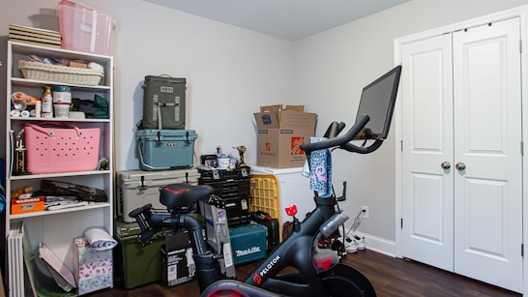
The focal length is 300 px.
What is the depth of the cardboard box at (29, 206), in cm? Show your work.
Edges: (10, 207), (44, 203)
Real span: about 25.1 cm
Span in pixels = sqrt((44 - 10)^2 + (207 - 203)^2) = 34 px
Depth = focal length * real span / span in pixels = 300 * 25.1 / 34 = 221.5 cm
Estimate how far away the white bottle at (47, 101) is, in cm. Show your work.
Edges: (47, 85), (47, 117)
Real span: about 24.3 cm
Span in pixels = 117 - 85 = 32 px
Depth = focal length * real span / span in pixels = 300 * 24.3 / 32 = 227.8 cm
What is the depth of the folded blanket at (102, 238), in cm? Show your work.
Edges: (85, 240), (116, 240)
Real span: about 24.4 cm
Span in pixels = 116 - 85 = 31 px
Depth = focal length * real span / span in pixels = 300 * 24.4 / 31 = 236.1 cm
